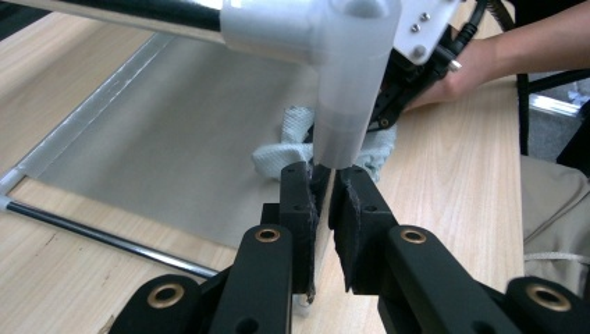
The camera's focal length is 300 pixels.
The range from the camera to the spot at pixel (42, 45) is 37.0 centimetres.
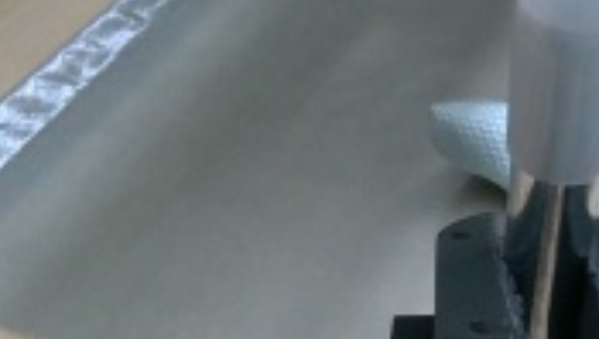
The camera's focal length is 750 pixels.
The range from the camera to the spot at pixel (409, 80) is 34.4 centimetres.
